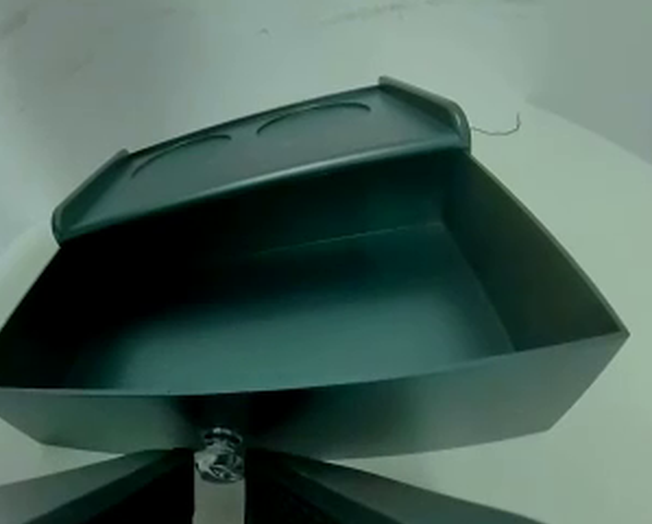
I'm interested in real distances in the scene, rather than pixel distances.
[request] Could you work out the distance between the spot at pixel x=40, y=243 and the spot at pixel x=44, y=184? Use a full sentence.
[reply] From the spot at pixel x=40, y=243 to the spot at pixel x=44, y=184 it is 4.2 inches.
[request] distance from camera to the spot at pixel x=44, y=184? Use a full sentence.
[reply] From the look of it, the spot at pixel x=44, y=184 is 15.1 inches from the camera.
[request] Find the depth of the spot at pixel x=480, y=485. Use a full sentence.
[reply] The spot at pixel x=480, y=485 lies at roughly 4.8 inches from the camera.
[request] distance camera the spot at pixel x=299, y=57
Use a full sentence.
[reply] The depth of the spot at pixel x=299, y=57 is 14.4 inches.
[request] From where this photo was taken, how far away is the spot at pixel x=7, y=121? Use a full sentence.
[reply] The camera is separated from the spot at pixel x=7, y=121 by 12.5 inches.
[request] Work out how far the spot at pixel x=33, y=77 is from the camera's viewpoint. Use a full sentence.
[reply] Relative to the camera, the spot at pixel x=33, y=77 sits at a depth of 11.8 inches.
